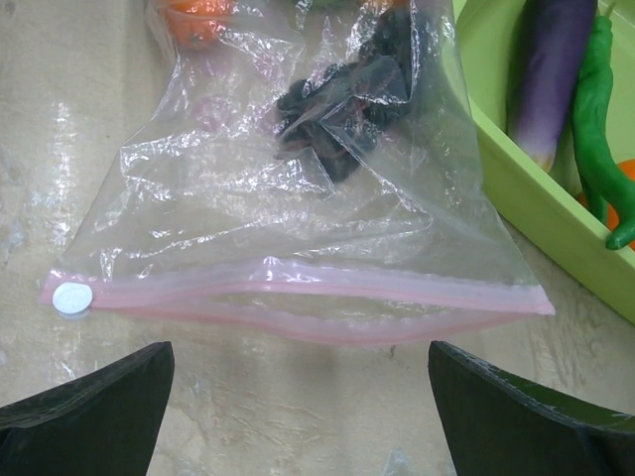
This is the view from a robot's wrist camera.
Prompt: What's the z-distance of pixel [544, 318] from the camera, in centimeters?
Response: around 30.9 centimeters

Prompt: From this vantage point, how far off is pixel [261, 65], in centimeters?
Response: around 28.2 centimeters

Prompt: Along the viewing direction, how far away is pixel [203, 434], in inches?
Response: around 9.6 inches

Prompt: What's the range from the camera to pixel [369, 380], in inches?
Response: around 10.7 inches

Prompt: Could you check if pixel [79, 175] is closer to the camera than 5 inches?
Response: no

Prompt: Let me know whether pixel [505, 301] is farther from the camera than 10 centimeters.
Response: yes

